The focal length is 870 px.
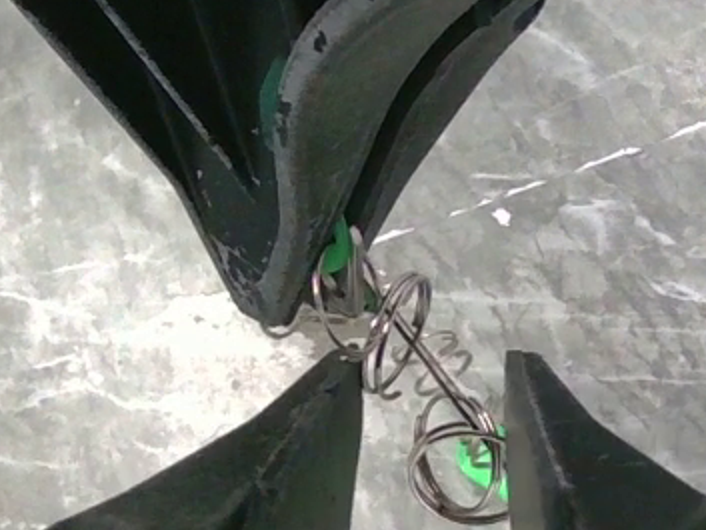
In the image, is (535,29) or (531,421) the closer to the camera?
(531,421)

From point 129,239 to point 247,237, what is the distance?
268mm

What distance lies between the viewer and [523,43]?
1.236 feet

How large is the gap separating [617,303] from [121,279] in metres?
0.213

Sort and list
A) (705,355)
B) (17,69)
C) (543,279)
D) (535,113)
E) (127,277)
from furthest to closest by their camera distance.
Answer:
(17,69)
(127,277)
(535,113)
(543,279)
(705,355)

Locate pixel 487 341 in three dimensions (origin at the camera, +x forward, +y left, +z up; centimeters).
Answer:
(33.6, -5.3, -3.0)

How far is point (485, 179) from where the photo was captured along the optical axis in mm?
360

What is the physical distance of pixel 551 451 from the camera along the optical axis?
9.3 centimetres

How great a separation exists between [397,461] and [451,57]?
0.804ft

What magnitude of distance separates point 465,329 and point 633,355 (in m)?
0.066

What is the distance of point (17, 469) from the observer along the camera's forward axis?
0.378 metres

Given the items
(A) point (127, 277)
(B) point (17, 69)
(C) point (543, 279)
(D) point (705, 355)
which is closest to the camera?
(D) point (705, 355)

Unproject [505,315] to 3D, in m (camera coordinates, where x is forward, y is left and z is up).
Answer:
(0.338, -0.061, -0.020)

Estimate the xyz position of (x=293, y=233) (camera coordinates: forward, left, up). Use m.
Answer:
(0.132, 0.008, 0.005)

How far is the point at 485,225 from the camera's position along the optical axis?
1.159 ft

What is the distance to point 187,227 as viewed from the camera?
15.52 inches

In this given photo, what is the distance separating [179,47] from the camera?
125 mm

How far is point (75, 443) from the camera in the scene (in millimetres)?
374

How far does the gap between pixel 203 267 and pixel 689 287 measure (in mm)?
203

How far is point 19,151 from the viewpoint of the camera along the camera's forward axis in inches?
17.15

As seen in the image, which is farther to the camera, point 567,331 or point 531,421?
point 567,331

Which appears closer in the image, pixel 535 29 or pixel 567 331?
pixel 567 331

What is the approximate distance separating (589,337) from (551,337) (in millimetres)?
15
